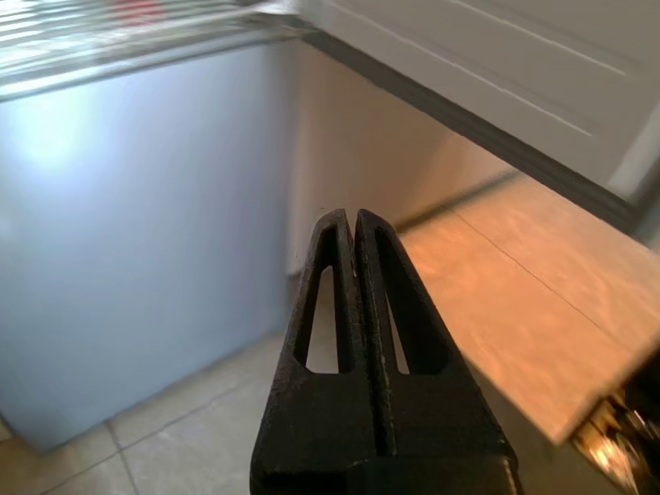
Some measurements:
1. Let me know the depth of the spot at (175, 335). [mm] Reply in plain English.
Approximately 1004 mm.
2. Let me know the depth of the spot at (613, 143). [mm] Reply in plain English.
Approximately 399 mm.
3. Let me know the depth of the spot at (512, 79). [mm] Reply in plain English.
Approximately 438 mm.
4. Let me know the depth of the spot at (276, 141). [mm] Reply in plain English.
Approximately 845 mm.
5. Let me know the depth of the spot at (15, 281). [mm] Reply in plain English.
Approximately 697 mm.
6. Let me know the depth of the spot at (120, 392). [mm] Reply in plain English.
Approximately 1017 mm.
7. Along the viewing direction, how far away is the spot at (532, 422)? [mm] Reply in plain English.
Looks like 1167 mm.
